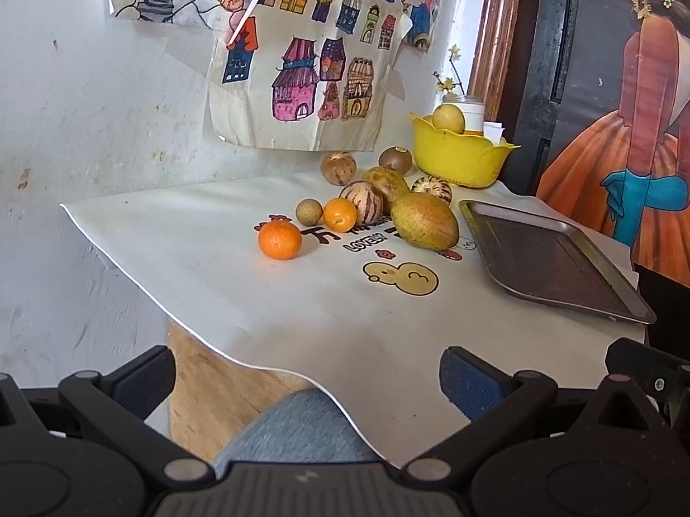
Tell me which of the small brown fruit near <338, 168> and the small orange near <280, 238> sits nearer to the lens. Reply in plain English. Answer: The small orange is the nearer one.
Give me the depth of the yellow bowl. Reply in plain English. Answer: Roughly 66 centimetres from the viewpoint.
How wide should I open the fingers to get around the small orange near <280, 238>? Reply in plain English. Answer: Something like 3 centimetres.
